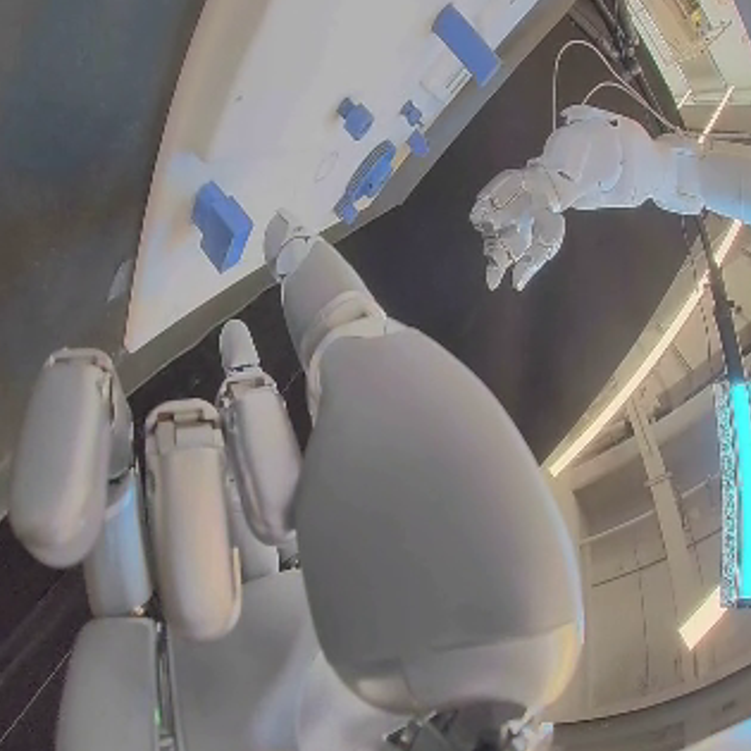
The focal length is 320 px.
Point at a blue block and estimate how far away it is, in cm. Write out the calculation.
Location: (222, 222)
Endpoints: (200, 239), (242, 207)
Size in pixels = sqrt((242 - 200)^2 + (239 - 207)^2) = 53 px
Real size: about 2.1 cm
Depth = focal length * real size / size in pixels = 320 * 2.1 / 53 = 12.7 cm
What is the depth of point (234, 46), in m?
0.069
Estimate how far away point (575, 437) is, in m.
2.013
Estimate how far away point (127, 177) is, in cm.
8.5
